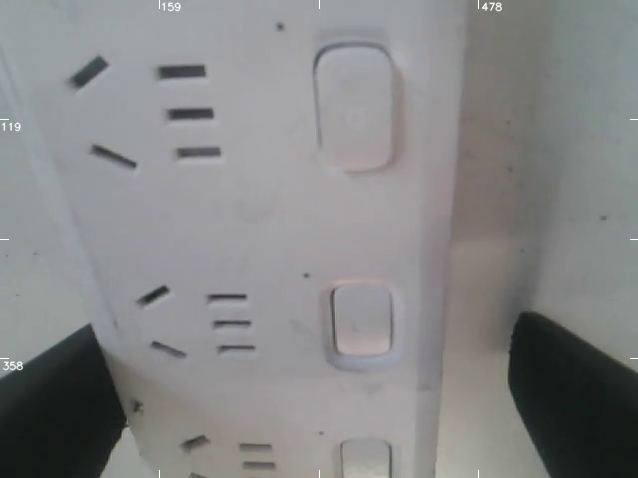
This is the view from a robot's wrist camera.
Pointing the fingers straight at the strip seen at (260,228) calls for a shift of 11 millimetres to the left and 41 millimetres up.
